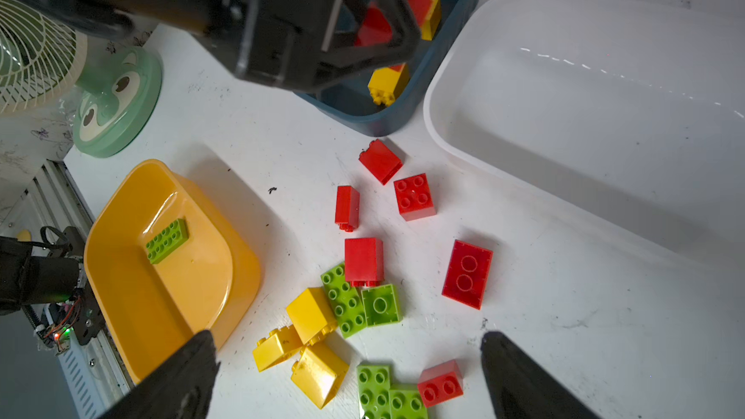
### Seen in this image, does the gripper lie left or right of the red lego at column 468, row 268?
Left.

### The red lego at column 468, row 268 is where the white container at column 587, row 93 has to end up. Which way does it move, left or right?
Left.

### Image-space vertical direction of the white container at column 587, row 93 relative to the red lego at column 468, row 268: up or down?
Up.

